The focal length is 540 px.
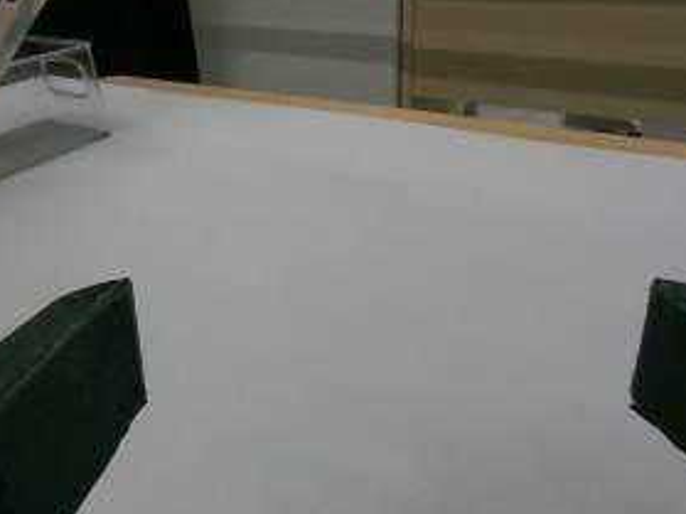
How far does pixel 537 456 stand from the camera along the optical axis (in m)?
0.173

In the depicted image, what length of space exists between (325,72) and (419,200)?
1380mm

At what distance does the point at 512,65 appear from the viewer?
1.392m

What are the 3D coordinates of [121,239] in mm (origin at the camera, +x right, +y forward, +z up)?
(-125, 301, 10)

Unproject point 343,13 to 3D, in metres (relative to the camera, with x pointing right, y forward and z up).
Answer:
(0.000, 1.494, 0.678)

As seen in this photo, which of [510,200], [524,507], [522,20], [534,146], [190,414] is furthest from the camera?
[522,20]

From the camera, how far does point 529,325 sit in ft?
0.745

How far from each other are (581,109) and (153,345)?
1.404m

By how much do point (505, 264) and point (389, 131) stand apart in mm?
199

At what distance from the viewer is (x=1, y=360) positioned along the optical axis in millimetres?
64

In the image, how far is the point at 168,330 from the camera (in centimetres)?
23.3

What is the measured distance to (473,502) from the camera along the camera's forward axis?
160 millimetres

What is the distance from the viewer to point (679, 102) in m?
1.262

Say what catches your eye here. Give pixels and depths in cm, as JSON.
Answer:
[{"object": "phone case", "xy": [3, 45], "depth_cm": 38.6}]

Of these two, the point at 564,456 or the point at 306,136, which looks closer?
the point at 564,456

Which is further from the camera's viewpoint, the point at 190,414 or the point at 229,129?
the point at 229,129

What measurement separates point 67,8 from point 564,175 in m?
1.199

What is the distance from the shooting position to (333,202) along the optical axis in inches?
13.04
